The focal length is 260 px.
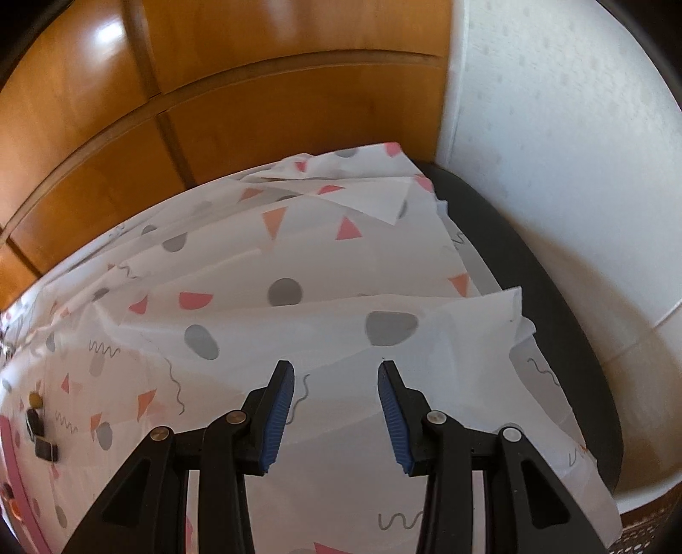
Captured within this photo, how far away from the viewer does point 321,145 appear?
1.025 feet

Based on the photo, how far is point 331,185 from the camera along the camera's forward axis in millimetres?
251

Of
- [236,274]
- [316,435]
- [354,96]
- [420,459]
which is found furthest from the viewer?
[354,96]

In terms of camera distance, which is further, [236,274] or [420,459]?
[236,274]

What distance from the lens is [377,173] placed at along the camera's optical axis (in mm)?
246

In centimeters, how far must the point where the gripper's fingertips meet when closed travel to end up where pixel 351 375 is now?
3.8

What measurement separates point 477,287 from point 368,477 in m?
0.19

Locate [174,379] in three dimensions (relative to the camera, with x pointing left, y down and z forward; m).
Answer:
(0.137, 0.070, 0.186)

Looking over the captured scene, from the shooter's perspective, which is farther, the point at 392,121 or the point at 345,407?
the point at 392,121

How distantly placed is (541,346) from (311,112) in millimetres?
364

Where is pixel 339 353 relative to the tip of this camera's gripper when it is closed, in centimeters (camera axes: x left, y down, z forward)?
(-0.2, -0.3, 3.0)

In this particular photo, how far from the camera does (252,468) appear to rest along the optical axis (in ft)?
0.20

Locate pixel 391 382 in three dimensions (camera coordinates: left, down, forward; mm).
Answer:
(-22, 33, 98)

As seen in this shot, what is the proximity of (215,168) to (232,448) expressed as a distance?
0.34 m

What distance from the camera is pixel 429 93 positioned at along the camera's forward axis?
27.8cm

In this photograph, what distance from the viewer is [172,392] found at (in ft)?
0.59

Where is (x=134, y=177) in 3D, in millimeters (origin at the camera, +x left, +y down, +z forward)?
(265, -159, 244)

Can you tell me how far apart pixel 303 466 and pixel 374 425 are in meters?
0.06

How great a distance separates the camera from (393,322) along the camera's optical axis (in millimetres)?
149

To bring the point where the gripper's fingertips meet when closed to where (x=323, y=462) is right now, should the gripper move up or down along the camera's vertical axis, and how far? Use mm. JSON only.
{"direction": "down", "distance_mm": 73}

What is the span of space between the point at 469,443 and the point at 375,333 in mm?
94

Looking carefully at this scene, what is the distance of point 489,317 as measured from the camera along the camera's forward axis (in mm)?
150

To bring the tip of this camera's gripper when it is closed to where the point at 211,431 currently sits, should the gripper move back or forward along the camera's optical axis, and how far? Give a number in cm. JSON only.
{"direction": "back", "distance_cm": 6.3}

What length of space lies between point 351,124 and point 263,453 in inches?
14.39

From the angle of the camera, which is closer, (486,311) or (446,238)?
(486,311)

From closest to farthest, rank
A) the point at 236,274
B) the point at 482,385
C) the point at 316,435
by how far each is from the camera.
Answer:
the point at 482,385 < the point at 316,435 < the point at 236,274

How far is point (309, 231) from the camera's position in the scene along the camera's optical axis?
24.2cm
